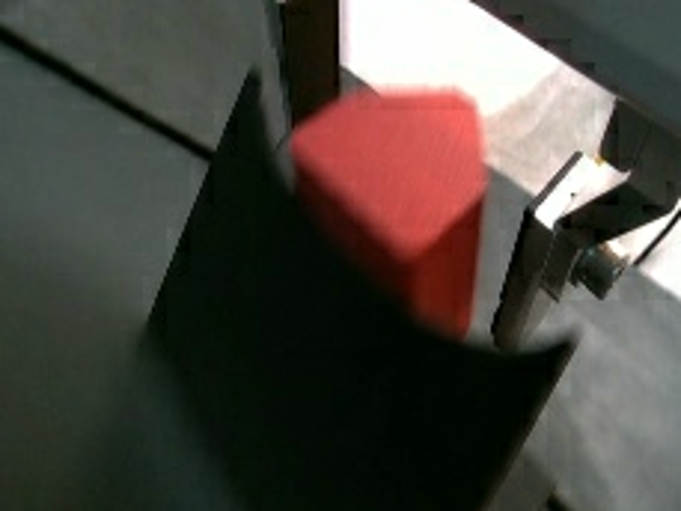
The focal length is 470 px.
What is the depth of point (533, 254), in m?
0.107
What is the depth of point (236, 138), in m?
0.150
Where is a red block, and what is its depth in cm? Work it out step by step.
Location: (399, 179)
Edges: (388, 93), (388, 289)
Size in pixels = 289 - 93 = 196 px
Real size ≈ 5.4 cm
Depth = focal length × real size / size in pixels = 470 × 5.4 / 196 = 12.9 cm
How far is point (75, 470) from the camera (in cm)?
9.9
